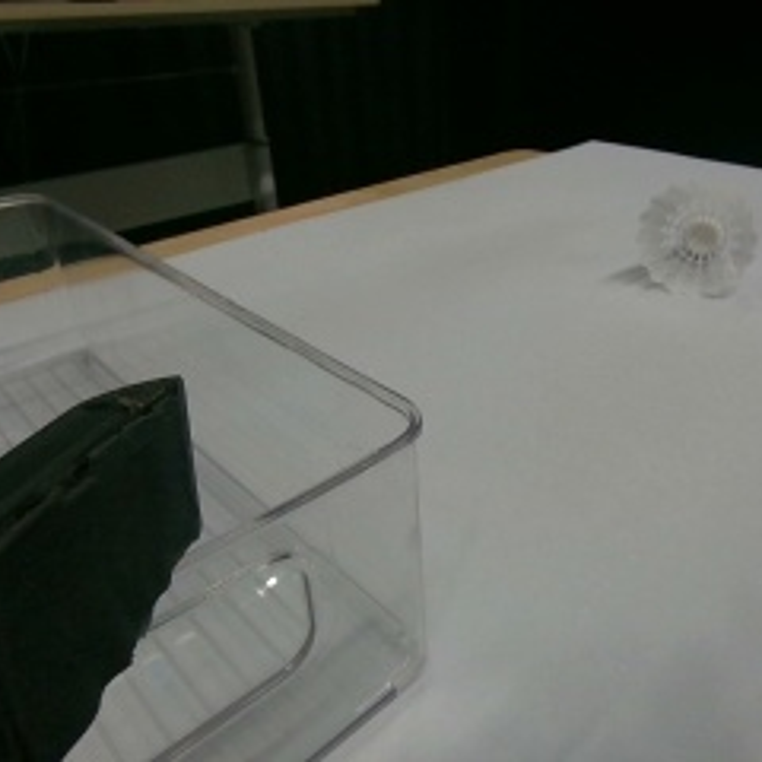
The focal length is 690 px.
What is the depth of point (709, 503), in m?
0.239
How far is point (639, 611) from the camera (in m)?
0.199
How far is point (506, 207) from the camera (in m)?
0.523
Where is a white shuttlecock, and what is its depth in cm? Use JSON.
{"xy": [696, 233], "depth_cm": 39.3}
